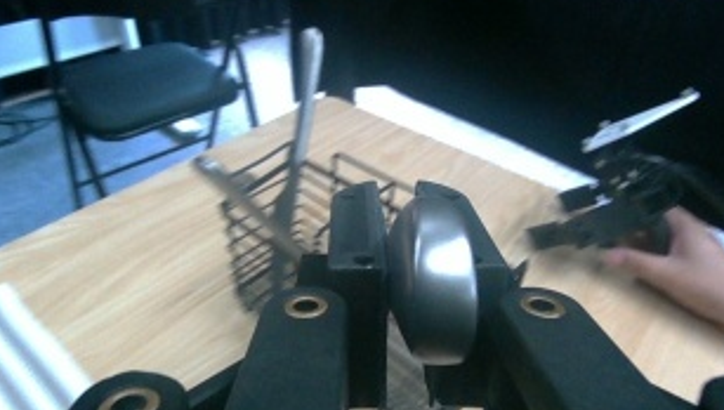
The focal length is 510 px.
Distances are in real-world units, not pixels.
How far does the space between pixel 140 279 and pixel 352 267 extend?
445 millimetres

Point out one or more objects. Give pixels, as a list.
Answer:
- basket [319, 210]

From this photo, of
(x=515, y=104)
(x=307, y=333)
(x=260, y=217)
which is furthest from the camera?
(x=515, y=104)

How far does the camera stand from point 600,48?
1.25m

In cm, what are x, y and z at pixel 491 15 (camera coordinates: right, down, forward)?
(35.6, -52.1, 141.8)

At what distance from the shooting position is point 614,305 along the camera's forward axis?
1.549 ft

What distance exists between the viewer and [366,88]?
1.86 m

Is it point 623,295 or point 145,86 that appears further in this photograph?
point 145,86

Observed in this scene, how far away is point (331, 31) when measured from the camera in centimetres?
160.7

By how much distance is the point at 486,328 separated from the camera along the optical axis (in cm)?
8.2

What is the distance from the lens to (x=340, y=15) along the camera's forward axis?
61.49 inches

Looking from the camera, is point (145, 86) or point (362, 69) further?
point (362, 69)

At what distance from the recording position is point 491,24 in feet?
4.70

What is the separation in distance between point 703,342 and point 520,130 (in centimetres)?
113.5

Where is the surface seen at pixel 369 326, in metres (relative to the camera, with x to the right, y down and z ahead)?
(0.001, 0.020, 0.084)

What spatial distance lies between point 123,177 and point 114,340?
4.266 ft

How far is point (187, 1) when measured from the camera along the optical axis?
45.00 inches

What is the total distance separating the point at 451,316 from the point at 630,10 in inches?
51.94
